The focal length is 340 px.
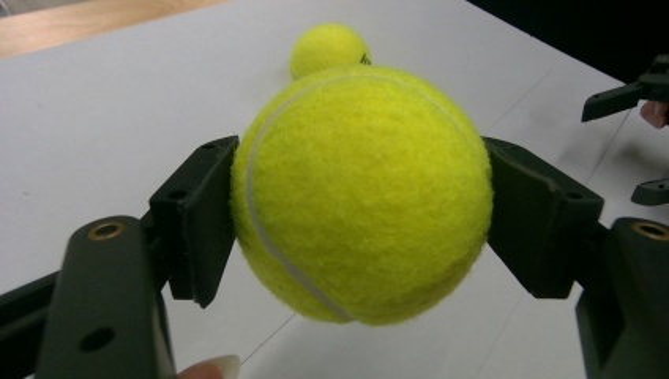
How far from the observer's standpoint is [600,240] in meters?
0.08

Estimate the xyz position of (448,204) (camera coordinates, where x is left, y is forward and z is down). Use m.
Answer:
(-0.027, 0.080, 0.003)

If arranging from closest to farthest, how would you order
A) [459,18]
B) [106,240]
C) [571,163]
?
[106,240], [571,163], [459,18]

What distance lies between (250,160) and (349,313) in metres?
0.05

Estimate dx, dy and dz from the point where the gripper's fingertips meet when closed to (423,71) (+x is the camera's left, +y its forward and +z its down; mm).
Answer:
(-88, 250, -119)

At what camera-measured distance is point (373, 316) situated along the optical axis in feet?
0.28

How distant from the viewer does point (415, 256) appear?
7.9cm

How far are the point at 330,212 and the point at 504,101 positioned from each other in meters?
0.34

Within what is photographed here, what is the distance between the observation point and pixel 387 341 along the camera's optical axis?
0.615ft

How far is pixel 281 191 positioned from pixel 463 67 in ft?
1.19

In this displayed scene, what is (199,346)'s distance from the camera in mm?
171

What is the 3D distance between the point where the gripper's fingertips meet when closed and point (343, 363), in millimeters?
118

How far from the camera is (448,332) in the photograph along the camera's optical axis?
7.75 inches

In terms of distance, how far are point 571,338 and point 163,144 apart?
29.7cm

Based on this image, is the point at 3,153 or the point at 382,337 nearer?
the point at 382,337

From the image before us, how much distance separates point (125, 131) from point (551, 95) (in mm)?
415

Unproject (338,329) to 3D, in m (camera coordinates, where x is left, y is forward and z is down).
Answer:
(-0.002, 0.187, 0.076)

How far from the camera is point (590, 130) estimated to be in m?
0.35

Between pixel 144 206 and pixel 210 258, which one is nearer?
pixel 210 258

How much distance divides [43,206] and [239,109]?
0.470 feet

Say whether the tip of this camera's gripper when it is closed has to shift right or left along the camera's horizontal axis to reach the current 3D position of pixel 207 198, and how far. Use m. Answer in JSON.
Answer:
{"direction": "left", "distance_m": 0.035}

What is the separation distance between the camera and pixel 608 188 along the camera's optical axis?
29.7 cm

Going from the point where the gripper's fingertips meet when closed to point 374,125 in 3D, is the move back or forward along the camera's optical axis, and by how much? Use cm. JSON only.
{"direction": "back", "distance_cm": 3.0}

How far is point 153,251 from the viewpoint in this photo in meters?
0.07

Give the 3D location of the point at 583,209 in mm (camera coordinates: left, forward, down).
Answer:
(-55, 75, 4)

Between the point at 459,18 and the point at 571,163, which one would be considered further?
the point at 459,18

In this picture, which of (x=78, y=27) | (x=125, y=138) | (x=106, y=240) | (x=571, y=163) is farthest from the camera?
(x=78, y=27)
